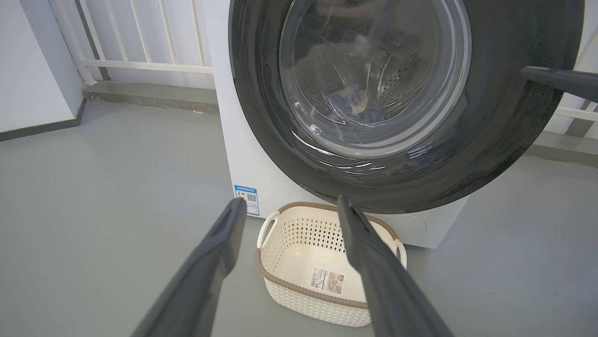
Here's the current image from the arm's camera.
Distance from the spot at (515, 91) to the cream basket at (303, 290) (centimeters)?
I'd say 43.6 centimeters.
